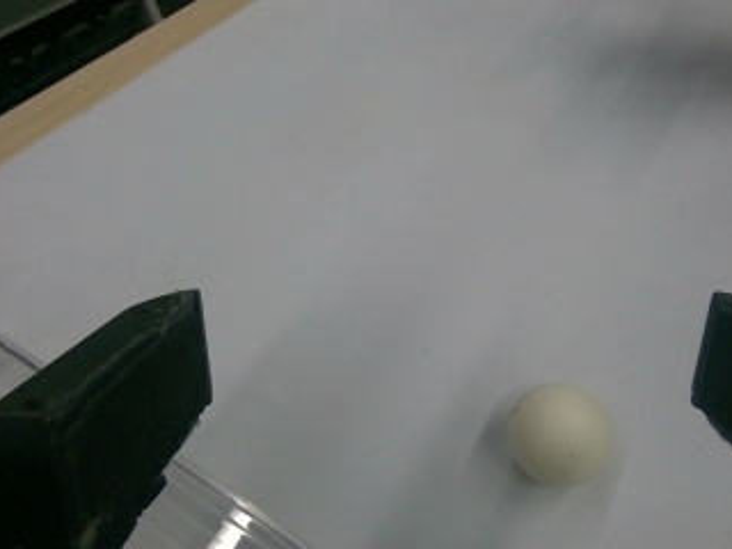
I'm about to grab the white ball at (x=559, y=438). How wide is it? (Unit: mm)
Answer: Around 38 millimeters across.
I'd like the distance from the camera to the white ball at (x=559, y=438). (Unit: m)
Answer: The white ball at (x=559, y=438) sits about 0.185 meters away.
